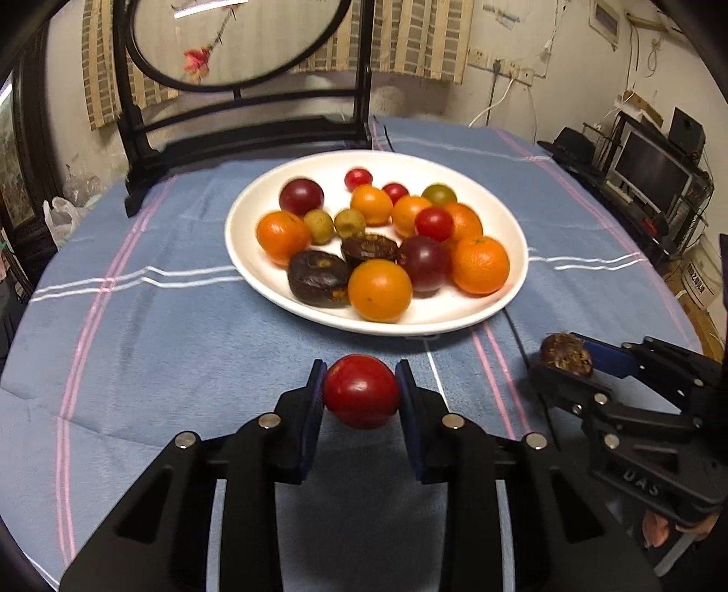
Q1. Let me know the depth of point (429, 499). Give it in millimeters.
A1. roughly 118 millimeters

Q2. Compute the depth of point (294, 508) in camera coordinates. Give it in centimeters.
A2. roughly 11.2 centimeters

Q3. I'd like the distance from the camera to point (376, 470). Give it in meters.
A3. roughly 0.129 meters

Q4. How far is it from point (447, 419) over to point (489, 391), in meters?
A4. roughly 0.102 meters

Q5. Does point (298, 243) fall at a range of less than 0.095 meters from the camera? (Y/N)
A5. N

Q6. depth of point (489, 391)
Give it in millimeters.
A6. roughly 160 millimeters

